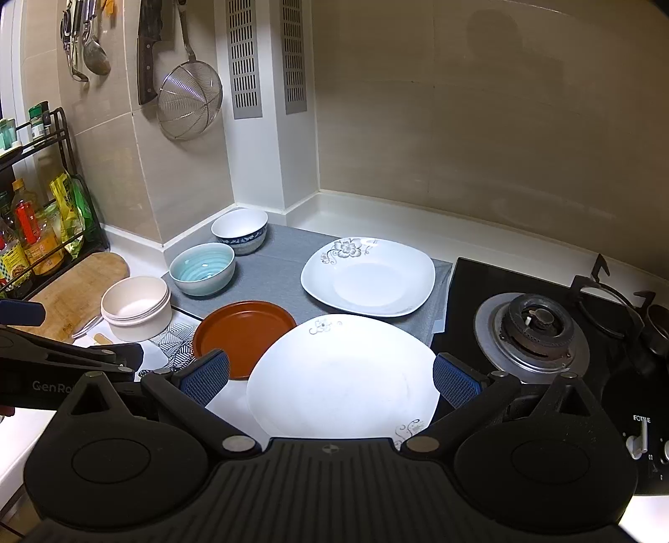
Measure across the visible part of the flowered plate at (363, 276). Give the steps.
Actual size ≈ 21.6 cm
Edge pixels: (305, 265), (432, 288)
Apparent size = sqrt((432 - 305)^2 + (288 - 265)^2) = 129 px
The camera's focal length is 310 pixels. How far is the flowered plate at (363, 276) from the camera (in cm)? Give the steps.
Depth = focal length * actual size / apparent size = 310 * 21.6 / 129 = 51.9 cm
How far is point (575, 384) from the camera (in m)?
0.071
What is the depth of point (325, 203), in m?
0.774
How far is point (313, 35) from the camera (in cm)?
55.3
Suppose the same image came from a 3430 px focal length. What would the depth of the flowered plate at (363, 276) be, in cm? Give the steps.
Depth = focal length * actual size / apparent size = 3430 * 21.6 / 129 = 574.3 cm
